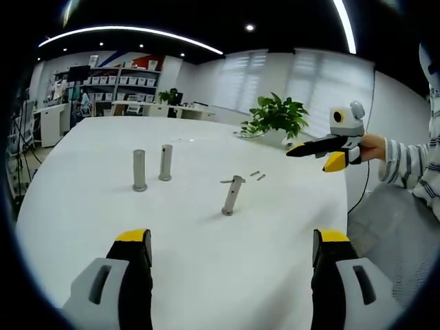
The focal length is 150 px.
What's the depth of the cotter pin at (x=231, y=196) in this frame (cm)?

20.4

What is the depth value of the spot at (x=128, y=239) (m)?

0.072

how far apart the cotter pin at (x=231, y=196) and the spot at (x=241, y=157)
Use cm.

32.0

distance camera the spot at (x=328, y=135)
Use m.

0.274

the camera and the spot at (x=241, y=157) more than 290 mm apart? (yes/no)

yes

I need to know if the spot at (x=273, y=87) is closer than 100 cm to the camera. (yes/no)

no

